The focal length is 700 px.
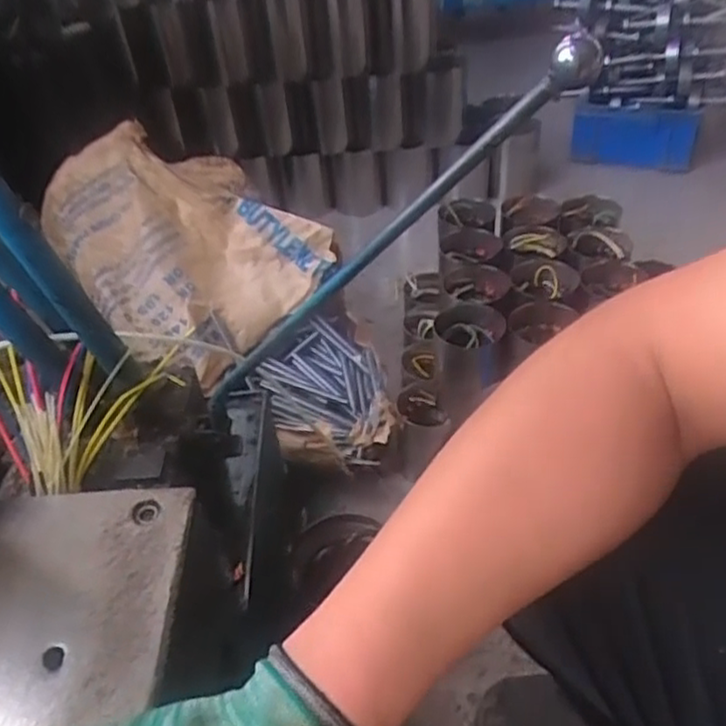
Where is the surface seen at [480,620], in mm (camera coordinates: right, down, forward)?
(56, 122, 328)

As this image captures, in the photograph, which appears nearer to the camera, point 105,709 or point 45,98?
point 105,709

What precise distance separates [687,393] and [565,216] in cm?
75.1

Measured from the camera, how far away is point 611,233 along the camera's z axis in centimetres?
103.6

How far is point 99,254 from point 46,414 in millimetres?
510

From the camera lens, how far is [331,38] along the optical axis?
160.1cm

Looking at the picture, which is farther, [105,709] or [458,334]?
[458,334]

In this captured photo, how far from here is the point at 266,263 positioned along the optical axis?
41.35 inches

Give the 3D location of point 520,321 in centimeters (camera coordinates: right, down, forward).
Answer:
(20.6, -5.4, 90.6)

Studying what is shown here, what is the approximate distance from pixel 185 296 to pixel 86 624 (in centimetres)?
65.9

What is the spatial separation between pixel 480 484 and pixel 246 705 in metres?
0.148

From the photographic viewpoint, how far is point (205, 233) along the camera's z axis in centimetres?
107.8

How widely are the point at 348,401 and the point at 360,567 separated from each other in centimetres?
69.3

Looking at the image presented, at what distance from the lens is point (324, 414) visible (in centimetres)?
103.9

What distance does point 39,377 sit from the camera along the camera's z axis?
58.9 centimetres

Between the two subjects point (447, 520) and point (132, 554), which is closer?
point (447, 520)

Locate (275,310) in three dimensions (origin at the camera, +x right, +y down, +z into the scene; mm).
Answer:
(-131, -78, 1047)

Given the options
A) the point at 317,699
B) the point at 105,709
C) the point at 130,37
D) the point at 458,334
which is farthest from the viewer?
the point at 130,37

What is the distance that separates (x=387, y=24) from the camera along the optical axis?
4.914ft

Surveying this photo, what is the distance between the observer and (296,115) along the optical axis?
1.590 metres

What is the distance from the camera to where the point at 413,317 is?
3.749ft

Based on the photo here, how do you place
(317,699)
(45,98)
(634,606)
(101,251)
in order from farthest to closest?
1. (45,98)
2. (101,251)
3. (634,606)
4. (317,699)

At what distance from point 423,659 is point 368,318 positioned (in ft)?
3.357
